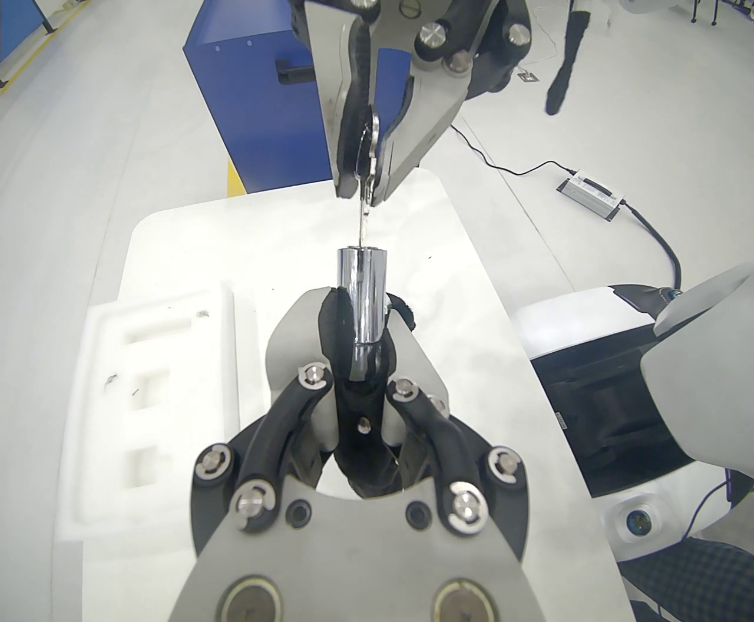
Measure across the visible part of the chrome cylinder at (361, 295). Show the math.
Actual size ≈ 5.1 cm
Edges: (361, 380), (362, 247)
Size in pixels = sqrt((362 - 361)^2 + (380 - 247)^2) = 133 px
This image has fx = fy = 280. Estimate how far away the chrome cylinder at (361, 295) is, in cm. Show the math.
Distance = focal length * actual size / size in pixels = 280 * 5.1 / 133 = 10.7 cm
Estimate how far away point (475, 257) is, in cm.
46.5
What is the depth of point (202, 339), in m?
0.374
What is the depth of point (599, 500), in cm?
49.6
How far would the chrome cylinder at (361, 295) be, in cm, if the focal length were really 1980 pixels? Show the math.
Distance = focal length * actual size / size in pixels = 1980 * 5.1 / 133 = 75.9 cm
